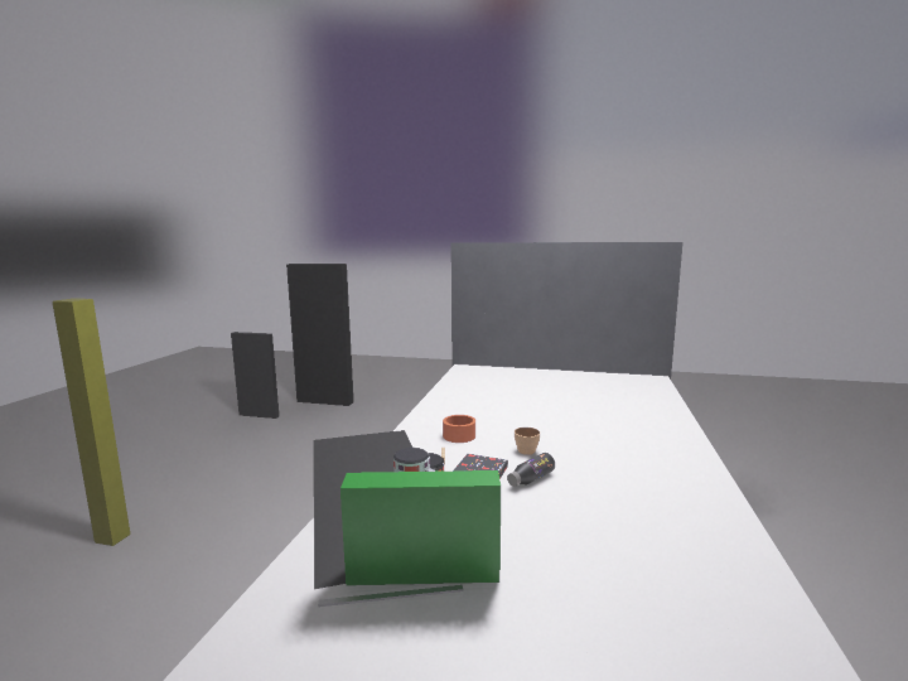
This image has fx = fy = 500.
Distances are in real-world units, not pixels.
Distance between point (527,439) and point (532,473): 15.3 cm
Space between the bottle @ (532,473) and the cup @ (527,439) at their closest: 6.5 cm
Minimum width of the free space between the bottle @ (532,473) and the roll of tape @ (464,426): 22.7 cm
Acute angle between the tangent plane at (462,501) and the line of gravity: 0 deg
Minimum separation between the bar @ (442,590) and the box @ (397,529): 0.7 cm
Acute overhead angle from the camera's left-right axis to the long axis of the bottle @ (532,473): 43 deg
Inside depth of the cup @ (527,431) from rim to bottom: 4.9 cm
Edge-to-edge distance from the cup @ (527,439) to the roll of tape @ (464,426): 12.0 cm
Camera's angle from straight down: 78 deg
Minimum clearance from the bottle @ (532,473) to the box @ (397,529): 24.7 cm
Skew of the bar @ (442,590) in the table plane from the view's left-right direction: 8 deg
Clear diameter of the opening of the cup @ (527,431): 6.4 cm
